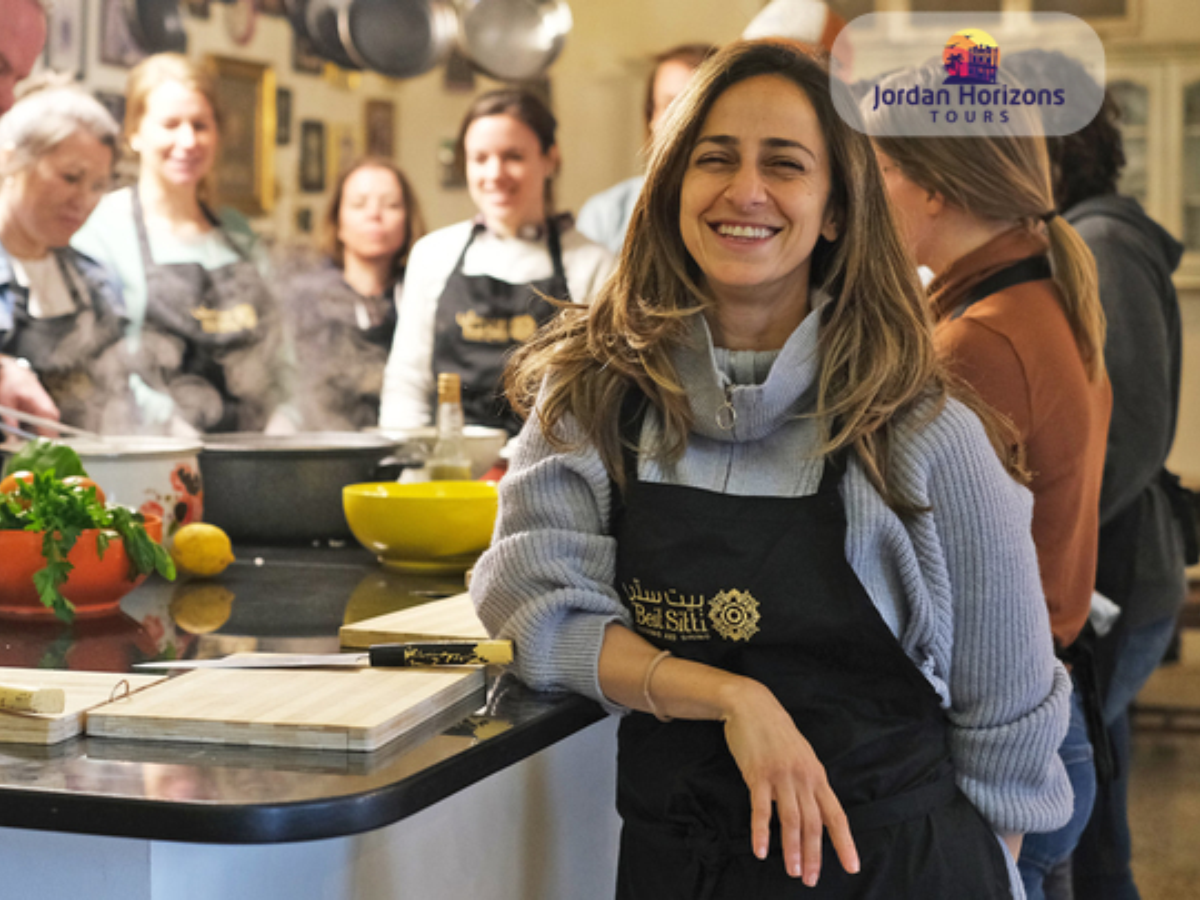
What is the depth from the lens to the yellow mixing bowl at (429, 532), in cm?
188.3
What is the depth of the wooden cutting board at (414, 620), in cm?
147.9
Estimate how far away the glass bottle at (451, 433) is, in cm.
212.3
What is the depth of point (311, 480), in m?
2.117
